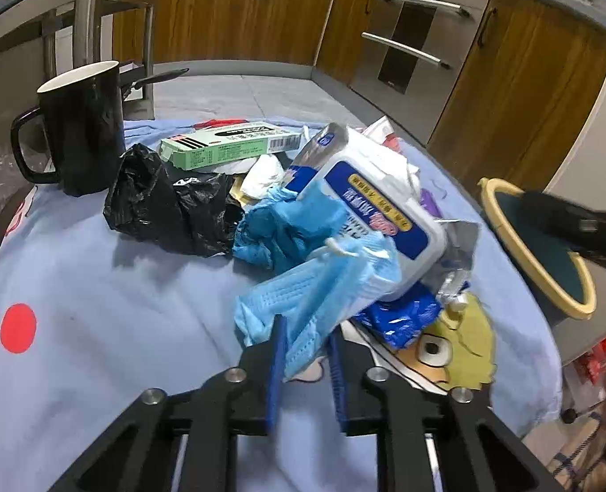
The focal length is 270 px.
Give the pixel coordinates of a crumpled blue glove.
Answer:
[284, 229]

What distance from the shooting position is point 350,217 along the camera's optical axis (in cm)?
16.6

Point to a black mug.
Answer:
(80, 123)

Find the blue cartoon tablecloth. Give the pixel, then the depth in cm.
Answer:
(89, 323), 12.4 cm

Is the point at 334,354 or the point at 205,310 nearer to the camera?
the point at 334,354

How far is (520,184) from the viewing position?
500 millimetres

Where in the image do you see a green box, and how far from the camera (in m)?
[231,145], 0.218 m

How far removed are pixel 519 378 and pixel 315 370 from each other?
0.18 meters

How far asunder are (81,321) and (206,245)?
10.0 cm

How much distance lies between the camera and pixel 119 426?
0.05 m

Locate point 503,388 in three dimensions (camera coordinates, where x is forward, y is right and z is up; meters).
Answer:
(0.143, 0.153, -0.107)

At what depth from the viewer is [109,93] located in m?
0.16

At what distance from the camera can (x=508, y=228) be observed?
0.811 ft

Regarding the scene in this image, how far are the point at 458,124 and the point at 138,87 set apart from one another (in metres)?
0.91

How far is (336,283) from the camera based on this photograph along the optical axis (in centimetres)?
10.8

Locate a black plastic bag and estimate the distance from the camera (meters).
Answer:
(165, 207), 0.146 meters

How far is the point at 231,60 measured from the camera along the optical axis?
125.2 cm

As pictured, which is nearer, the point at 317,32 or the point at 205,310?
the point at 205,310

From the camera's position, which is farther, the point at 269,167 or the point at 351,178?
the point at 269,167

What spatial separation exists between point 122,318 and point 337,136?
0.18 m

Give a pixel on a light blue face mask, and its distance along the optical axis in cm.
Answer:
(311, 296), 11.4 cm

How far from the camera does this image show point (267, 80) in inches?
51.88

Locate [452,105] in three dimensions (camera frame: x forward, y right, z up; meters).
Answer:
(0.648, 0.445, 0.428)
